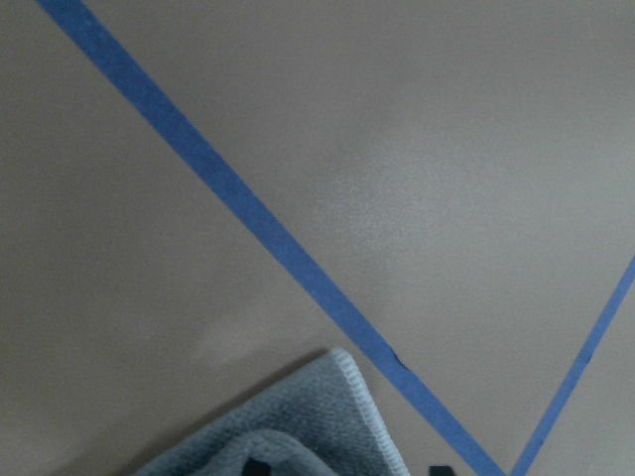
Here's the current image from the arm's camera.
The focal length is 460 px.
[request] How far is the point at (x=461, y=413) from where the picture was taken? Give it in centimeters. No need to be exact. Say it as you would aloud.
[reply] twenty-one centimetres
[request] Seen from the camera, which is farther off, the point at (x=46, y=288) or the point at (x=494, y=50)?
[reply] the point at (x=494, y=50)
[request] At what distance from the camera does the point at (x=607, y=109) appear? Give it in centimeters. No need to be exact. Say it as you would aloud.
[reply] twenty-five centimetres
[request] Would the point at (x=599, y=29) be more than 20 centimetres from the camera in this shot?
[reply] yes
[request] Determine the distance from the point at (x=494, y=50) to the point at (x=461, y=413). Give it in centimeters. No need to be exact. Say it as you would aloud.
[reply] seventeen centimetres
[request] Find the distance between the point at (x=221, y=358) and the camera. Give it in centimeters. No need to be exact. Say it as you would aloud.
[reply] sixteen centimetres
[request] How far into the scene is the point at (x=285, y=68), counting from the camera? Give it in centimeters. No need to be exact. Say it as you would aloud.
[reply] seventeen centimetres
